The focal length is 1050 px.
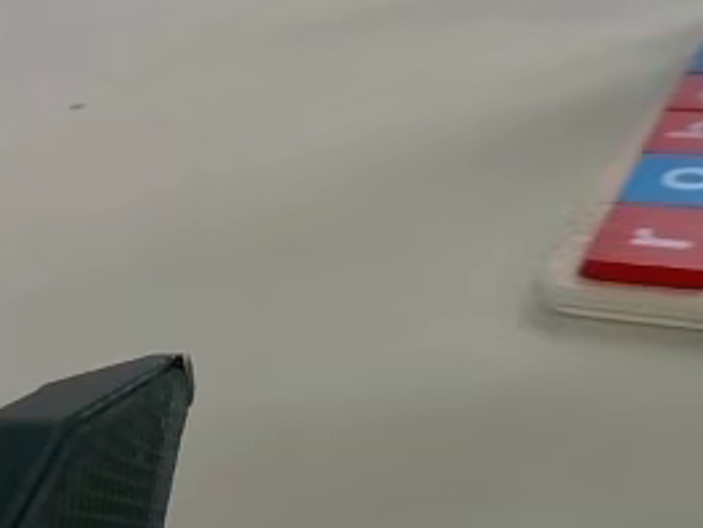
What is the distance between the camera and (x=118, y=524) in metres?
0.084

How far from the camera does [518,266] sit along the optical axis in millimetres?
285

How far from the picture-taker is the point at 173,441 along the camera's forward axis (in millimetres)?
101

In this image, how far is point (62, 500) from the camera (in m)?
0.072

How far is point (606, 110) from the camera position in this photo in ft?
1.188

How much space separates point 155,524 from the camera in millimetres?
95

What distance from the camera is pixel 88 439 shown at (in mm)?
78

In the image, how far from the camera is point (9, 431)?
0.075m

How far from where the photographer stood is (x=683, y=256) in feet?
0.803
